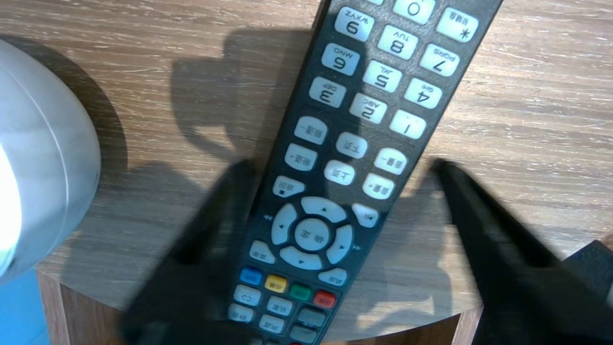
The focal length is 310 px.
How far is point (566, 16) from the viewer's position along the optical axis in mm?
101

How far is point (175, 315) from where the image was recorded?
6.0 centimetres

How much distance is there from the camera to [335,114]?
0.099 metres

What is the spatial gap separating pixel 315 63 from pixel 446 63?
0.131 ft

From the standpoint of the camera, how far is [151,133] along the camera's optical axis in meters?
0.114

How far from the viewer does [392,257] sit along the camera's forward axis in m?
0.137

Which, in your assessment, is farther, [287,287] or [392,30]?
[287,287]

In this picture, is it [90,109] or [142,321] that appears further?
[90,109]

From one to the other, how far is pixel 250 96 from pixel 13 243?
0.256 ft

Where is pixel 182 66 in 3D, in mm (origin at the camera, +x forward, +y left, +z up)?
(106, 44, 37)

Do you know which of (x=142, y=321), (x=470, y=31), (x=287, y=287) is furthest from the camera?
(x=287, y=287)

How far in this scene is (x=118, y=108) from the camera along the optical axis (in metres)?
0.112

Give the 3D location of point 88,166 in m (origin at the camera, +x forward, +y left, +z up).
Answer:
(0.101, 0.073, 0.003)

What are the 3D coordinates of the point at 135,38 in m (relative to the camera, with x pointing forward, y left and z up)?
(0.102, 0.058, 0.045)

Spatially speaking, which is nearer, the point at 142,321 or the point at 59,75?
the point at 142,321

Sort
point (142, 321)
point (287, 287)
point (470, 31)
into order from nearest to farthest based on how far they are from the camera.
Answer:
point (142, 321)
point (470, 31)
point (287, 287)

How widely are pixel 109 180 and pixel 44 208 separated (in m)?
0.041

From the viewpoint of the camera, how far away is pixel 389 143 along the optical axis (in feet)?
0.335

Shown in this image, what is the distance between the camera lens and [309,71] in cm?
9.6

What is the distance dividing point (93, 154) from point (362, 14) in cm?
9.9

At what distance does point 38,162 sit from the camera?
0.263ft

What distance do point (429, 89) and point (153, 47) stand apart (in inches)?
3.62

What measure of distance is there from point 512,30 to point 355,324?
0.140 m
